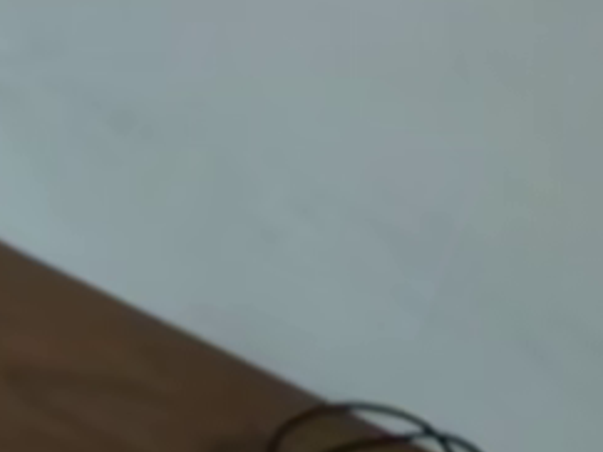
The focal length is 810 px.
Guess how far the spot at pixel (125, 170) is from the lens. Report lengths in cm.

I'd say 54.0 cm.

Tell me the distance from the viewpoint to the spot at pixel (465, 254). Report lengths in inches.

It's about 20.1 in away.

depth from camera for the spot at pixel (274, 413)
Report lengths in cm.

The depth is 57.3 cm.

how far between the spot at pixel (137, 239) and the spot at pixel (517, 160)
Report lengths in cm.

Estimated: 26.1 cm.

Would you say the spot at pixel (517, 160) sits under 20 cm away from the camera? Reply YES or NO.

NO

